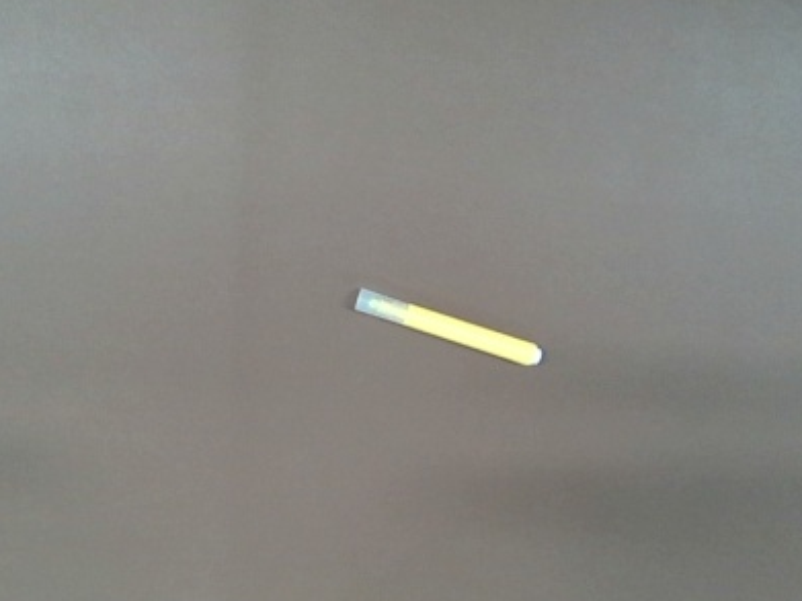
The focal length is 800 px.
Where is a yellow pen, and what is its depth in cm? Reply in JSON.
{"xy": [448, 329], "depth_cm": 54.2}
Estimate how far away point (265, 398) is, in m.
0.563
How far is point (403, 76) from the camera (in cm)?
51.2
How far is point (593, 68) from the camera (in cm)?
50.8
